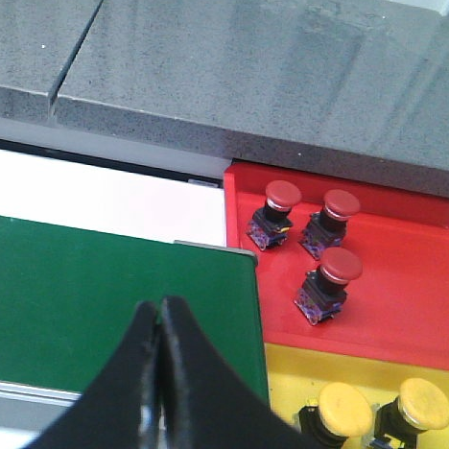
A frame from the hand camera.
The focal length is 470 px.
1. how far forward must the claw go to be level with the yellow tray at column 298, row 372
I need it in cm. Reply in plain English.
Close to 24.9 centimetres.
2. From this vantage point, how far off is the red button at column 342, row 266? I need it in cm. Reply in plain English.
It's roughly 42.7 centimetres from the lens.
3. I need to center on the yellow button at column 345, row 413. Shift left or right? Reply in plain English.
Right for the yellow button at column 345, row 413.
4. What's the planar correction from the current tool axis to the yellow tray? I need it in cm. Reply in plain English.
12.2 centimetres right and 21.6 centimetres down should do it.
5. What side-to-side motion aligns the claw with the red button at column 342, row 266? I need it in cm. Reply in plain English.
Maybe 16.2 centimetres right.
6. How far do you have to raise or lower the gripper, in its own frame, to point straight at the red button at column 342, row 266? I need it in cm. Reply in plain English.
In the gripper frame, the vertical correction needed to align with the red button at column 342, row 266 is 12.8 centimetres down.
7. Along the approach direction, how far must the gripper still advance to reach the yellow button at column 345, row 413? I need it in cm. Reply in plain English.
It's 16.1 centimetres.
